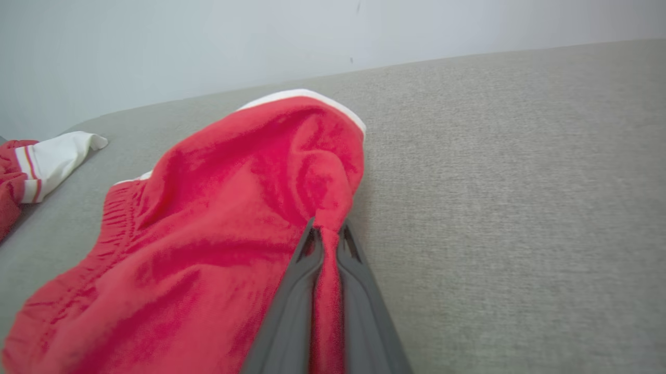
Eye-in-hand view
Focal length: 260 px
Query: Estimate depth: the spot at [323, 87]. Use metres. Number only.
Result: 0.283
Query: Estimate depth: the spot at [65, 24]. Use metres. Number only.
Result: 0.543
Query: Estimate depth: the spot at [584, 294]. Use metres. Number only.
Result: 0.105
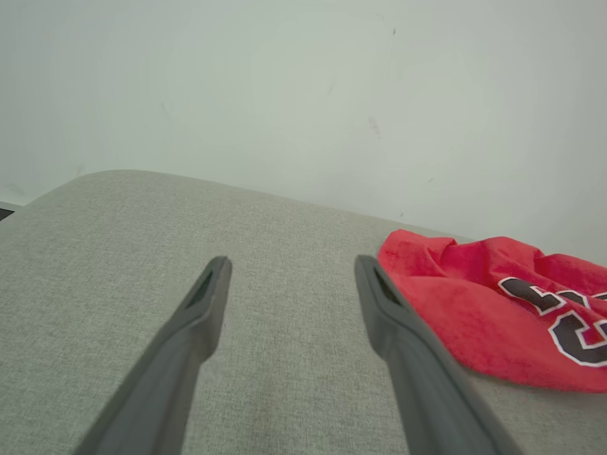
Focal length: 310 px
Query: Estimate depth: the spot at [439, 171]. Use metres. Number only.
Result: 0.678
Query: Estimate depth: the garment @ [513, 304]. Use metres. Number only.
Result: 0.252
Query: Estimate depth: the spot at [205, 196]. Use metres. Number only.
Result: 0.375
